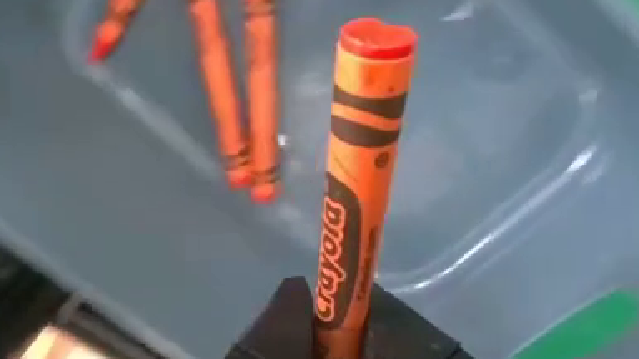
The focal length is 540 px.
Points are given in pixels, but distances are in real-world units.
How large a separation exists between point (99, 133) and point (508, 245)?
155 millimetres

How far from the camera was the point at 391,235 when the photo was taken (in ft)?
0.710

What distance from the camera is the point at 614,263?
0.160 metres

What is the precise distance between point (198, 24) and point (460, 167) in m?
0.106

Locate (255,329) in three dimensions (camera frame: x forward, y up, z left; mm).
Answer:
(80, -23, 10)

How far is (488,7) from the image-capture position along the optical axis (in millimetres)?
178

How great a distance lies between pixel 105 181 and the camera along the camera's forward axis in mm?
181

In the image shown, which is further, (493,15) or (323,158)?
(323,158)

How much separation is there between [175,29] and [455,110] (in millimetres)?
102

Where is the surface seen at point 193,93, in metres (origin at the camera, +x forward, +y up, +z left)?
(0.199, 0.032, 0.047)

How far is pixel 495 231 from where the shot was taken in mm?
208

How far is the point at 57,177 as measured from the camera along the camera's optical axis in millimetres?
169

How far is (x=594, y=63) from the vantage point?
0.585ft

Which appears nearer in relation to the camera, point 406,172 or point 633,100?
point 633,100

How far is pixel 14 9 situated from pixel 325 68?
10.3cm

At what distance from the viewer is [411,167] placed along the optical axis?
0.204 metres

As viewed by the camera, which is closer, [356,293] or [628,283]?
[356,293]

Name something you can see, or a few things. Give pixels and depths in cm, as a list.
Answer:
- orange crayon (353, 190): 6.8 cm
- grey-blue tray (544, 221): 19.8 cm
